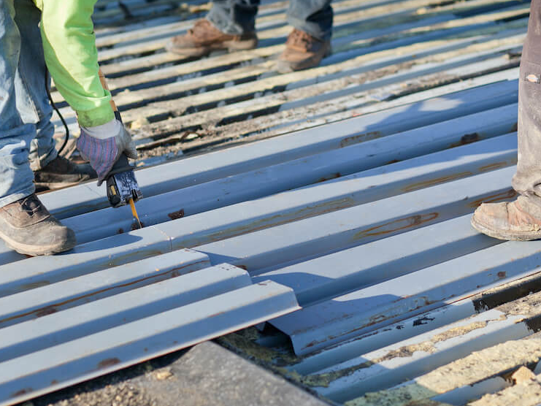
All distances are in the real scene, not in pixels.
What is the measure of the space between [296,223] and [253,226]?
0.46ft

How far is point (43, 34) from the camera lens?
2254 mm

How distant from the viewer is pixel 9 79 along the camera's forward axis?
7.75ft

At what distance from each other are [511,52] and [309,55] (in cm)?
109

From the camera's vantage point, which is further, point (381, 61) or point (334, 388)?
point (381, 61)

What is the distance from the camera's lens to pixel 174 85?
13.6ft

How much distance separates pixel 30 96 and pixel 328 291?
1.30 meters

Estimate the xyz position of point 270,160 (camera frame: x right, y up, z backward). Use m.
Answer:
(0.00, 0.16, -3.07)

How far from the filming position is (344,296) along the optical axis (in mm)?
2271

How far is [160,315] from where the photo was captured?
204 centimetres

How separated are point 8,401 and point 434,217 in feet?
4.99

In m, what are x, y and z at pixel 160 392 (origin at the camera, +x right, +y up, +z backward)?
(-0.26, -0.44, -1.85)

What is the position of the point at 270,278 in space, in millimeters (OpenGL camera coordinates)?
(0, -222, -2351)

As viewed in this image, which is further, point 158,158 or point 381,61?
point 381,61

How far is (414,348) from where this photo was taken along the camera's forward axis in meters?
2.06

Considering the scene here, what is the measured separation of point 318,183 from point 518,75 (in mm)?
1506

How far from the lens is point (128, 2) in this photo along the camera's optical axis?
18.0ft

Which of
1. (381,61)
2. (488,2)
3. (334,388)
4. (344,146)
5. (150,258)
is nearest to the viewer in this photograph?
(334,388)

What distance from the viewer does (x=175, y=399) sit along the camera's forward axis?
1.81 m

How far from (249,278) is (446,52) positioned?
103 inches

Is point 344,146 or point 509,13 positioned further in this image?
point 509,13

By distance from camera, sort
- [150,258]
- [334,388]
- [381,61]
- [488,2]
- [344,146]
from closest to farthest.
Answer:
[334,388] → [150,258] → [344,146] → [381,61] → [488,2]

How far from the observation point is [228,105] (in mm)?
3856
